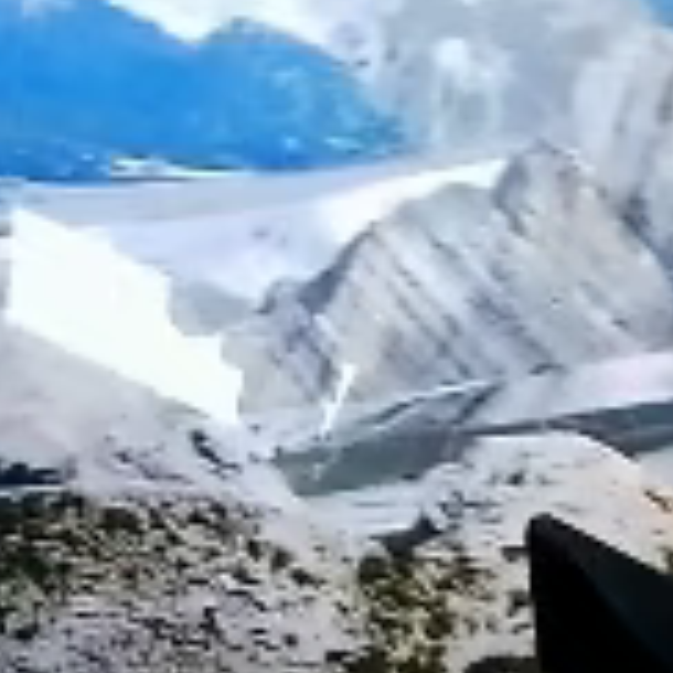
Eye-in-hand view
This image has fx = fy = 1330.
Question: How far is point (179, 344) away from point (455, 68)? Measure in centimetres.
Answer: about 12.6 cm

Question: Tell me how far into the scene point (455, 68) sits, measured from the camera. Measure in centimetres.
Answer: about 43.0 cm

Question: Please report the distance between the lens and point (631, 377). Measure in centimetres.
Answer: about 43.9 cm

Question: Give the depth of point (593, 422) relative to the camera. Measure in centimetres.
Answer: about 44.0 cm

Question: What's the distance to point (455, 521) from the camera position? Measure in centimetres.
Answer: about 43.8 cm

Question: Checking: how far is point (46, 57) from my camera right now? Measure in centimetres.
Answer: about 42.2 cm

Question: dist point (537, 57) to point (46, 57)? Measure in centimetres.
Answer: about 15.8 cm

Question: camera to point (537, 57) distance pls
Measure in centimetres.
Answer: about 43.1 cm

